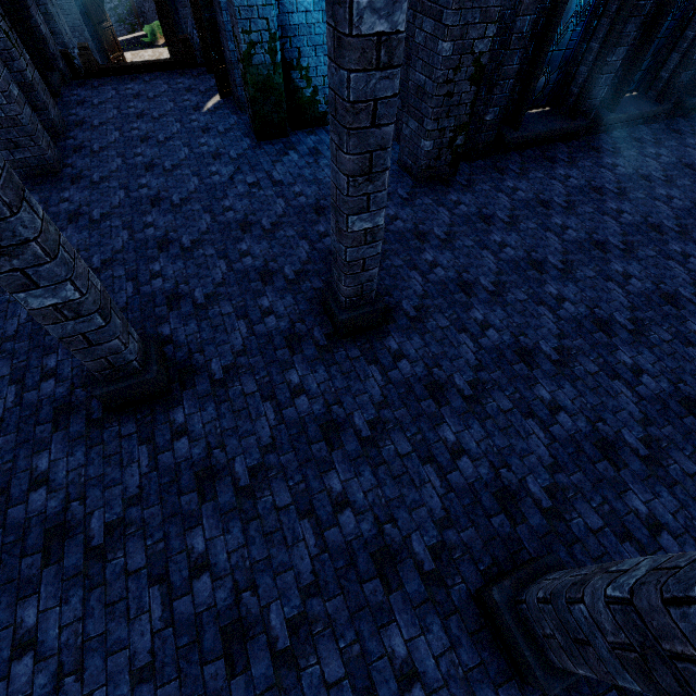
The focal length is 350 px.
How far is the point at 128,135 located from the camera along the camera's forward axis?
8.84 meters

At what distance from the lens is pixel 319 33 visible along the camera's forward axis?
309 inches

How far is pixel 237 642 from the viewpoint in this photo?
3.10 m

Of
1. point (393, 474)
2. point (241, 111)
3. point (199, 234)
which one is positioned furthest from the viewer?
point (241, 111)

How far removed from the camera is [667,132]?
9602 mm

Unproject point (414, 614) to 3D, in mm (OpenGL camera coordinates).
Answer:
(622, -2481, -3234)

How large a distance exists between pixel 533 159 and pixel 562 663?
963cm

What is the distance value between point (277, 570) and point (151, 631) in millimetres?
1171

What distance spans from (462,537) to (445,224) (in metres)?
5.51

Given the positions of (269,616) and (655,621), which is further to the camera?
(269,616)

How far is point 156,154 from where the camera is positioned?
8.27 metres

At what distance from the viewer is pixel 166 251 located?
244 inches

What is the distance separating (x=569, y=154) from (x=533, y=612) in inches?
394

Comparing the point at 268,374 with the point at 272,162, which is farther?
the point at 272,162

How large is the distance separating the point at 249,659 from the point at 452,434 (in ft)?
9.79

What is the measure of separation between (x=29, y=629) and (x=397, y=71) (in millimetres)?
5738

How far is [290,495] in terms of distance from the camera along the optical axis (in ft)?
12.6

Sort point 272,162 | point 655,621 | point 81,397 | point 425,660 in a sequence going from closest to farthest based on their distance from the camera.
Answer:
point 655,621 < point 425,660 < point 81,397 < point 272,162

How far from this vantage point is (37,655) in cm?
302

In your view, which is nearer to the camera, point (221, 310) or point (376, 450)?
point (376, 450)

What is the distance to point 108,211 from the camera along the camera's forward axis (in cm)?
689

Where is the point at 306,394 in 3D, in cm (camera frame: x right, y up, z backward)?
(-55, -61, -457)

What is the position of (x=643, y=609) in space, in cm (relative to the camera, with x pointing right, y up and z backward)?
(142, -126, -167)
